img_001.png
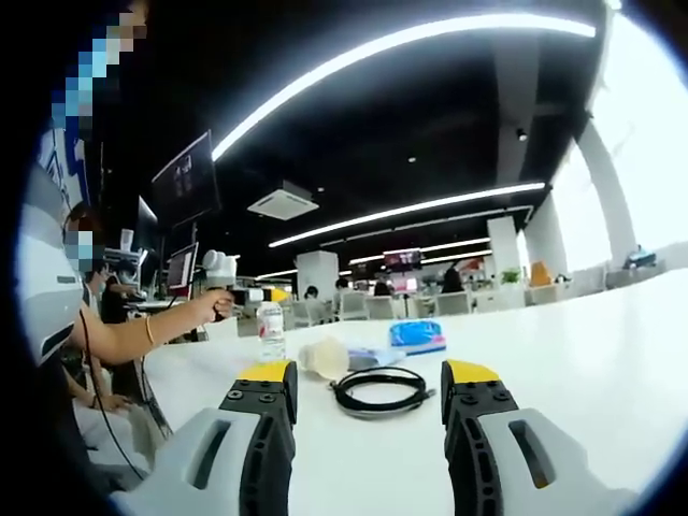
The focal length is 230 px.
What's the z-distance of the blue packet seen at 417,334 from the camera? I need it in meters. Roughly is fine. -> 0.5
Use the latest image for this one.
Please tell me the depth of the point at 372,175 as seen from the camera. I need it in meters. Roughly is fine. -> 3.7
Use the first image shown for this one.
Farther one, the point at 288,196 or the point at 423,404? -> point at 288,196
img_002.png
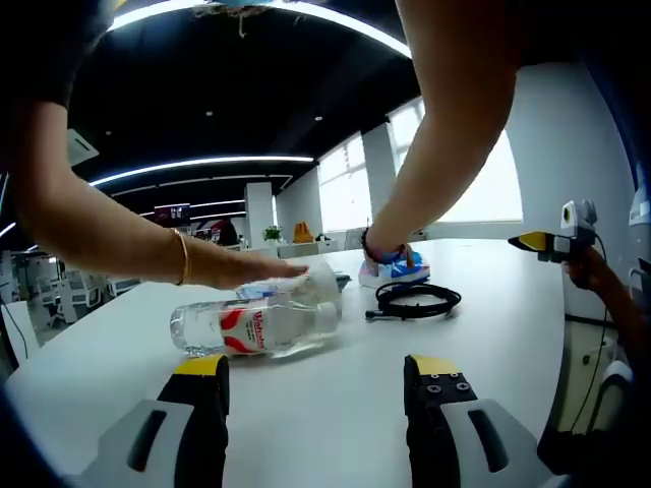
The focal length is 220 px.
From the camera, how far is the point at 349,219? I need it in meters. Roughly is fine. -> 4.6
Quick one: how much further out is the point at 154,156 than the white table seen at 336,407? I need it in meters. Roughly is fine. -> 2.8
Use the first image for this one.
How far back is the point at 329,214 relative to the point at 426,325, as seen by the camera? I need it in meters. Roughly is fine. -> 4.4
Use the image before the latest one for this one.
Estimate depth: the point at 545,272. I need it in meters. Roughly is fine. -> 2.9
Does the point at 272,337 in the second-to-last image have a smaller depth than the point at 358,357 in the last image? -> no
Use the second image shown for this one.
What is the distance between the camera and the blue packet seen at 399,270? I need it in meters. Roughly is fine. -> 0.4
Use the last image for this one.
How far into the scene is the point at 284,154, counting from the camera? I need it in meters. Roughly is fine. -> 4.7
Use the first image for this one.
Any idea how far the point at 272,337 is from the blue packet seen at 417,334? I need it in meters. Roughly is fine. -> 0.3
